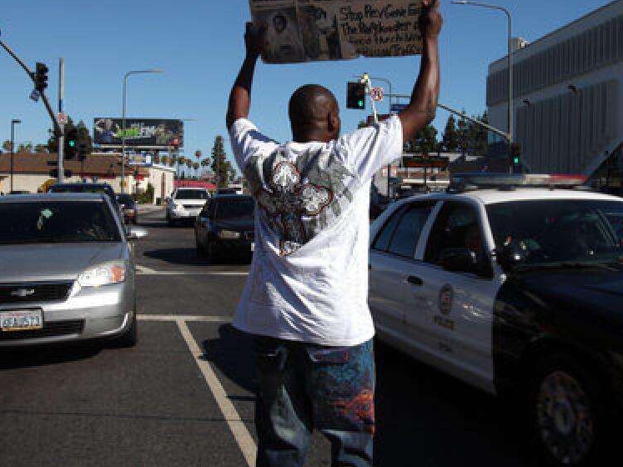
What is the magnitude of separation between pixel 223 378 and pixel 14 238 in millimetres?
2741

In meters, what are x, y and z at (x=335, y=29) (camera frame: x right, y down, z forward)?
(0.11, -0.93, 3.29)

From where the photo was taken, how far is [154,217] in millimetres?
42402

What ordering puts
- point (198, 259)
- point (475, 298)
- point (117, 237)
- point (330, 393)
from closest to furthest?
point (330, 393), point (475, 298), point (117, 237), point (198, 259)

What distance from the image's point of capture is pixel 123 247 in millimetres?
6982

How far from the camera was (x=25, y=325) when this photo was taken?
5792 mm

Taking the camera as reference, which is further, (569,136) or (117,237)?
(569,136)

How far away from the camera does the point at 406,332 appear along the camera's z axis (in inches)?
206

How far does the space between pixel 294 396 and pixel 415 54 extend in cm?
163

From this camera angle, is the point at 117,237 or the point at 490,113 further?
the point at 490,113

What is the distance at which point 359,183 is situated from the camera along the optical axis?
2439 mm

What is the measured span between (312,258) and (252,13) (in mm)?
1393

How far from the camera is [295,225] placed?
8.06ft

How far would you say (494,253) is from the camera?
4360mm

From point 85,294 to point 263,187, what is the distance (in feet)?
13.2

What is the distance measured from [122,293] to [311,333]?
4.19 metres

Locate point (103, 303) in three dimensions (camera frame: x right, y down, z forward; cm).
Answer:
(-173, 58, 614)

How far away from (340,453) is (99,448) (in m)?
2.13

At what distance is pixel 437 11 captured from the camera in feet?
9.39

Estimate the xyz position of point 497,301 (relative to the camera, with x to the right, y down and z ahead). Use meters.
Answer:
(1.07, 0.39, 4.11)

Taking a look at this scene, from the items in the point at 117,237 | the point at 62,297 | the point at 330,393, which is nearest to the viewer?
the point at 330,393

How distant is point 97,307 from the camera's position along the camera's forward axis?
240 inches

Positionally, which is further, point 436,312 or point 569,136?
point 569,136
